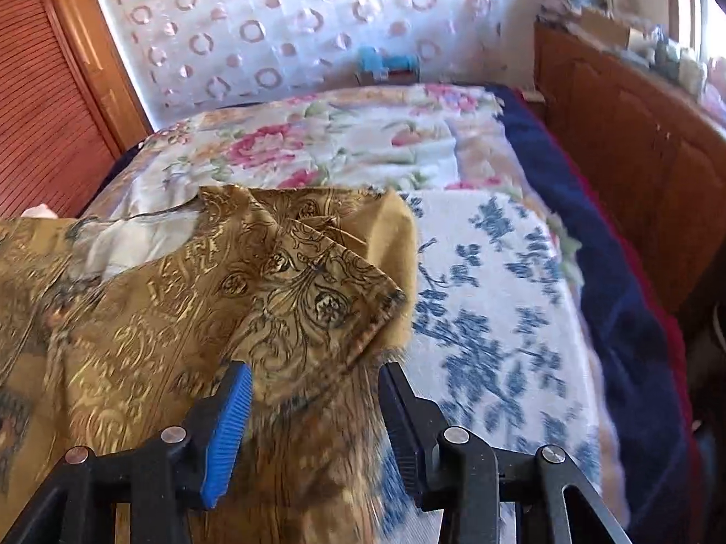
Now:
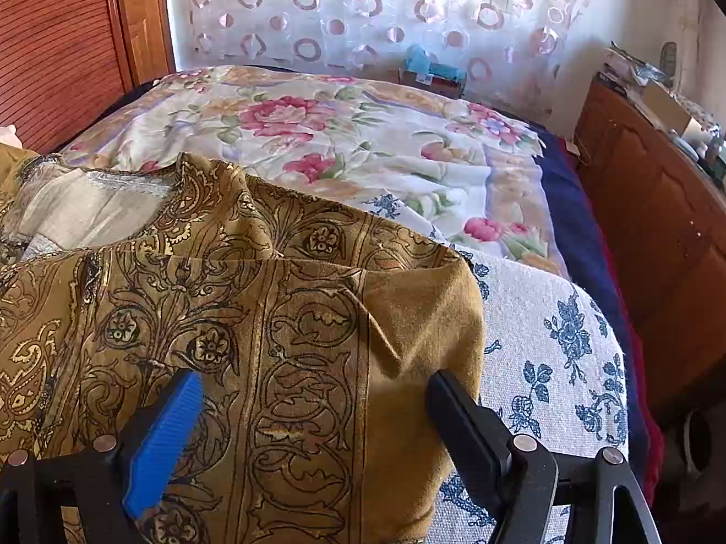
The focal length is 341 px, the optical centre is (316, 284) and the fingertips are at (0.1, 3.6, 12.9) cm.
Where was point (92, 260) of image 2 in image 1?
[160, 264]
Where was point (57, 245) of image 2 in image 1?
[128, 267]
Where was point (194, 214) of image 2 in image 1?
[221, 221]
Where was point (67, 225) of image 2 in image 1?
[130, 254]
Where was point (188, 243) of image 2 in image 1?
[224, 235]
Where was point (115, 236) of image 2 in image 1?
[170, 250]
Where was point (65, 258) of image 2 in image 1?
[139, 269]
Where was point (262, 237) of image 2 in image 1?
[269, 218]
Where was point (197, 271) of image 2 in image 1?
[234, 249]
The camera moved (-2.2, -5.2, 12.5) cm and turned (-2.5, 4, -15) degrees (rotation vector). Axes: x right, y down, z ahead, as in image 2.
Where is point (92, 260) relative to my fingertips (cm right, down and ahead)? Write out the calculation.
Match in image 1: (160, 264)
Lens distortion: too large to triangulate
Estimated depth ~ 13.9 cm
Right of the camera ~ -10.8 cm
Down from the camera ~ -1.1 cm
Offset = (right, down, depth) - fingertips = (-10.8, -1.1, 13.9) - (0.1, 3.6, 12.9) = (-10.9, -4.7, 1.0) cm
Between the fingers? no
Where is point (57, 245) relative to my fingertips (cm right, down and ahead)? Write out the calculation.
Match in image 1: (128, 267)
Lens distortion: too large to triangulate
Estimated depth ~ 15.0 cm
Right of the camera ~ -14.6 cm
Down from the camera ~ -2.2 cm
Offset = (right, down, depth) - fingertips = (-14.6, -2.2, 15.0) - (0.1, 3.6, 12.9) = (-14.7, -5.8, 2.1) cm
Between the fingers? no
